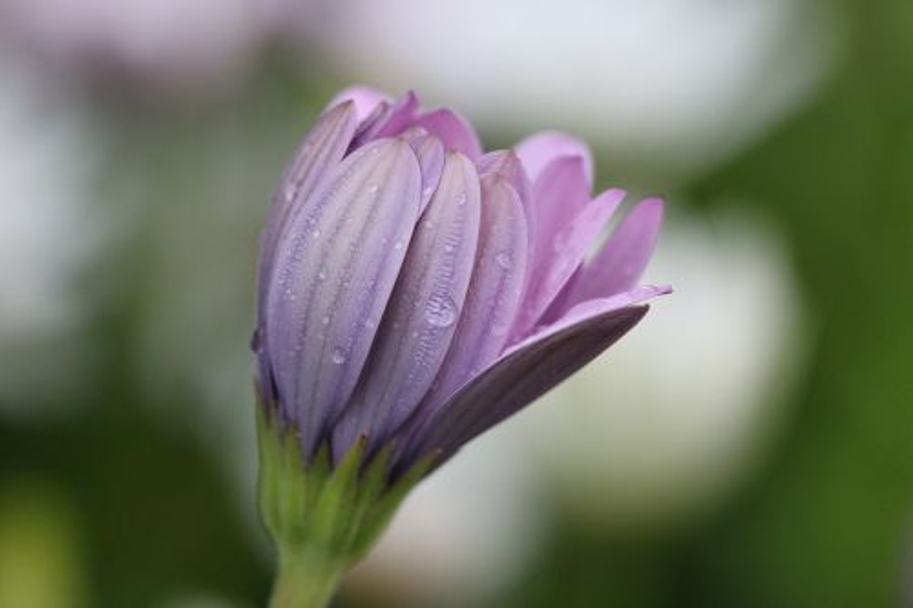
Not the length, the width: how wide is the purple flower seen at (433, 278), in millimeters? A rough figure will do.

My estimate is 30 mm.

Along its longest axis, how long is the purple petal seen at (338, 278), in millimeters? A rough figure will do.

I'd say 22 mm.

From the camera, how far is the purple flower seen at (433, 278), in millimeters? A rough figure will do.

I'd say 201 mm.

gripper aperture needed for the purple petal seen at (338, 278), in millimeters? A rough figure will do.

About 8 mm.

What's the length of the vector from the purple petal seen at (338, 278) to the purple flower seen at (433, 278), in millimeters? A rough figure will do.

It's about 7 mm.

Depth estimate for the purple petal seen at (338, 278), please. (Unit: millimeters) A rough figure will do.

Depth: 202 mm.

